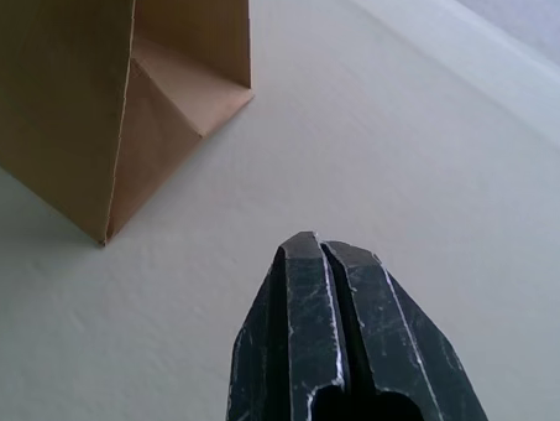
- the spot at pixel 262,307 range from camera: 0.071 meters
- farther item, the spot at pixel 419,363 vs the spot at pixel 124,218: The spot at pixel 124,218
- camera-to-spot at pixel 355,374 distance: 0.062 meters
- the spot at pixel 56,237 z distance from camera: 0.165 meters
- depth at the spot at pixel 177,165: 0.190 meters
- the spot at pixel 8,166 range from camera: 0.172 meters
